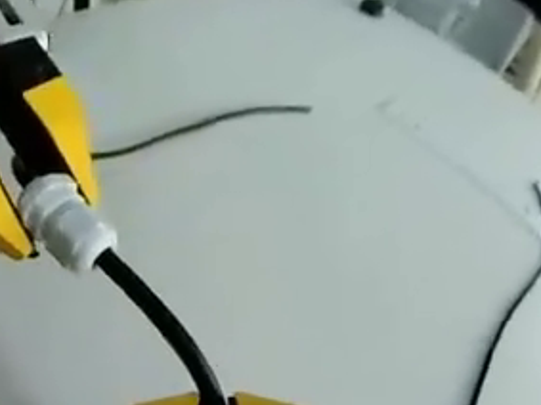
Operator: From this vantage point, how far off is the gland at (67, 230)? Roughly is fine. Tell me briefly.
Robot: Approximately 10 centimetres.
Operator: Measure how far the gland at (67, 230) and point (484, 63) are from each other. Roughly is fine. Tell me briefly.
Robot: Estimated: 122 centimetres.
Operator: Point (255, 65) is less than 130 centimetres from camera, true?
Robot: yes
Operator: I want to know how far point (484, 63) is from the camera. Roughly is fine. Tell me briefly.
Robot: 102 centimetres or so.
Operator: Which of point (209, 262) and point (354, 216) is at the front, depth-wise? Tell me briefly.
Robot: point (209, 262)
